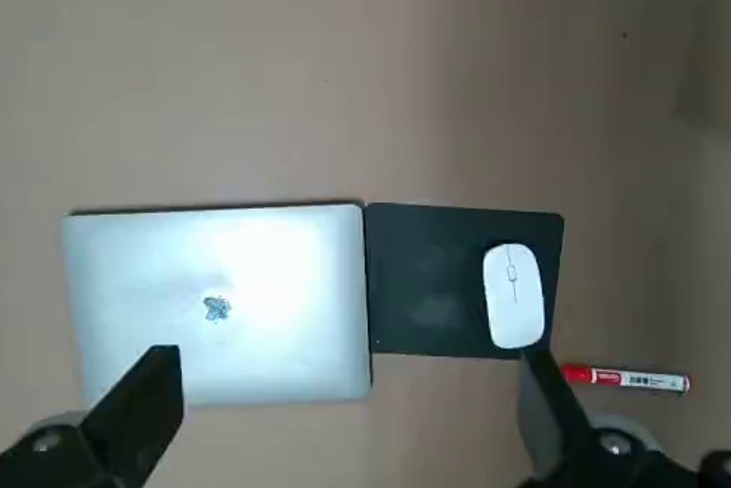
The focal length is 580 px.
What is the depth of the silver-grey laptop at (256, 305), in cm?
60.4
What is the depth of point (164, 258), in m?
0.582
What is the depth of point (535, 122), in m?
0.581
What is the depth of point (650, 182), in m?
0.592
